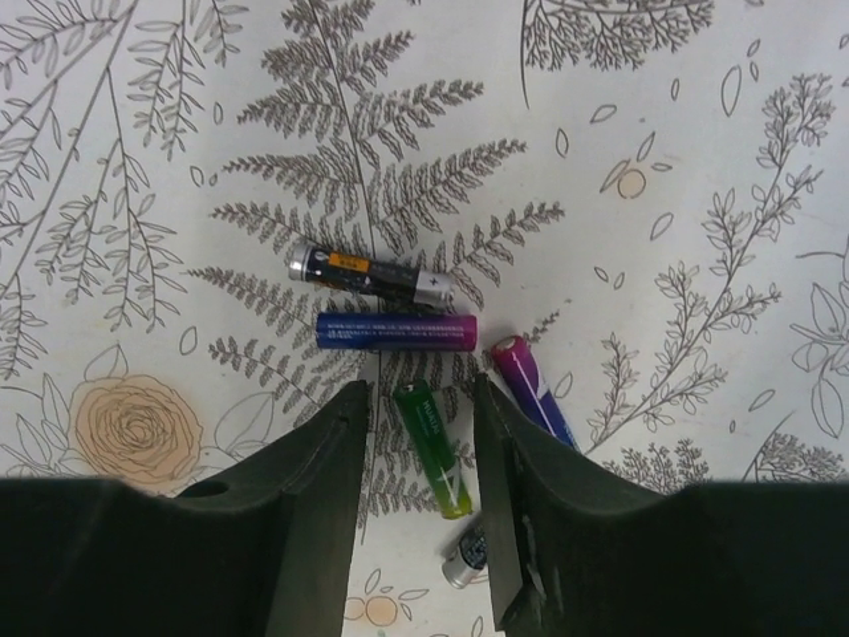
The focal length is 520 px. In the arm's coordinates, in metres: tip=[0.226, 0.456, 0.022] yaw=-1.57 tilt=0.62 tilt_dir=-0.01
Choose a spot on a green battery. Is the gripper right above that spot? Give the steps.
Green battery: pixel (414, 398)
Spot straight below the gripper: (420, 391)
Gap right in the image ≈ -0.001 m
Gap up in the image ≈ 0.000 m
Image right, in the arm's axes = (cos(yaw), sin(yaw)) = (cos(-1.57), sin(-1.57)) = (0.001, -1.000)
Image up, in the arm's axes = (-sin(yaw), cos(yaw)) = (1.000, 0.001)
Move = gap right × image right + gap up × image up = -0.001 × (0.001, -1.000) + 0.000 × (1.000, 0.001) = (0.000, 0.001) m
New position = tip + move = (0.226, 0.456) + (0.000, 0.001) = (0.226, 0.457) m
Length of the move = √(0.000² + 0.001²) = 0.001 m
Lined up (within 0.02 m)? 0.001 < 0.02, so yes
